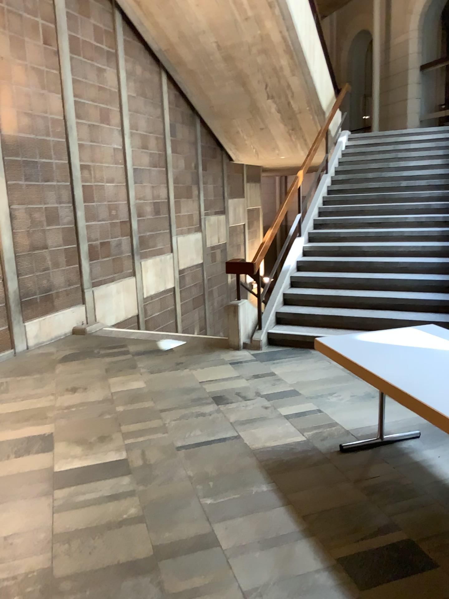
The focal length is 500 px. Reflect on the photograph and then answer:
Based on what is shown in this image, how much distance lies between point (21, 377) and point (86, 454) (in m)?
1.78

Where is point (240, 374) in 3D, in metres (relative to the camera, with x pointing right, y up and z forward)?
(0.16, -0.74, 4.50)

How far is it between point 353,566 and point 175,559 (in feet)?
2.58

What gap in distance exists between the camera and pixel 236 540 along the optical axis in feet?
7.69

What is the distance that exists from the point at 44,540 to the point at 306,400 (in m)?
2.17

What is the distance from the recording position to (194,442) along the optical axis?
330 cm

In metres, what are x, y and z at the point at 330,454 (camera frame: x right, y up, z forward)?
(0.66, -1.00, 3.09)

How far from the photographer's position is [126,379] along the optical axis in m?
4.46

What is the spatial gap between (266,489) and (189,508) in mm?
442

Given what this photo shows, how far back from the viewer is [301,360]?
484 centimetres

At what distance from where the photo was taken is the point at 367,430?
338cm

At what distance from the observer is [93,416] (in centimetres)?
373

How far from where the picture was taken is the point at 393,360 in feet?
8.55

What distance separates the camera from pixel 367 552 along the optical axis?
2.25m

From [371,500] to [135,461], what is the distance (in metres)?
1.41

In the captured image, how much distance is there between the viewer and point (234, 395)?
4.04 meters

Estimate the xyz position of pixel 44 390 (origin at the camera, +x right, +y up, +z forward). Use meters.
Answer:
(-1.55, -0.84, 4.28)
